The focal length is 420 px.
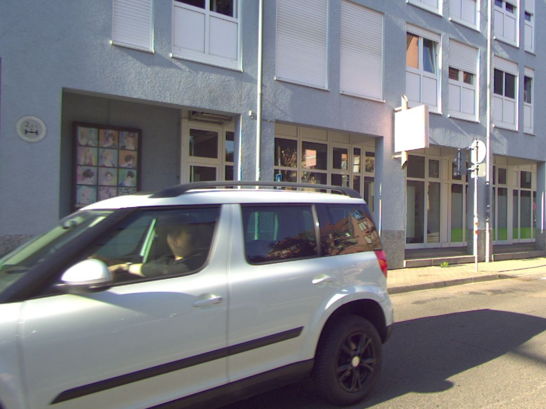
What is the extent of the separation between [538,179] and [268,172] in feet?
37.1

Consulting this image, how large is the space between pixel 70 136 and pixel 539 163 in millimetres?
14945

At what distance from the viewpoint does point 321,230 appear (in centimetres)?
333

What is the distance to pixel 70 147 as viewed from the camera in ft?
29.0

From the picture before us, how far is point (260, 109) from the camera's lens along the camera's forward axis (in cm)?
904

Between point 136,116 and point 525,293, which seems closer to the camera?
point 525,293

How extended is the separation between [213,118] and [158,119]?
1271mm

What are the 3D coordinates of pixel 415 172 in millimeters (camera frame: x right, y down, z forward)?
(5241, -1125, 15073)

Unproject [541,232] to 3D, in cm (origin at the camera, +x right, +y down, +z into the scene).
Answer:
(984, 100, 1451)

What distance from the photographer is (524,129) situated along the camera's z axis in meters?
14.1

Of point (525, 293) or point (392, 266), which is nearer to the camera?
point (392, 266)

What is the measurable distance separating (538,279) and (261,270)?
9476 millimetres

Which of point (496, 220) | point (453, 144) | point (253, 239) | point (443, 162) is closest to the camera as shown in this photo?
point (253, 239)

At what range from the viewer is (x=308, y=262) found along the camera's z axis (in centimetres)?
299

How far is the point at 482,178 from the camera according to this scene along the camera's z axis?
1279 cm

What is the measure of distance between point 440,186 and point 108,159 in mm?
10462

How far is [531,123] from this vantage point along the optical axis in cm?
1422

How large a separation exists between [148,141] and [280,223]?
23.9 feet

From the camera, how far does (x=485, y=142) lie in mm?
12719

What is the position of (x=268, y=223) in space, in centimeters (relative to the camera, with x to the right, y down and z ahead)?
(-3, 13, 310)

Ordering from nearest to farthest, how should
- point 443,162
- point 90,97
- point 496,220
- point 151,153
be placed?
point 90,97, point 151,153, point 443,162, point 496,220

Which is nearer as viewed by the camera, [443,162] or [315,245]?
[315,245]

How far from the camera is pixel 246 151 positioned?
29.3 feet
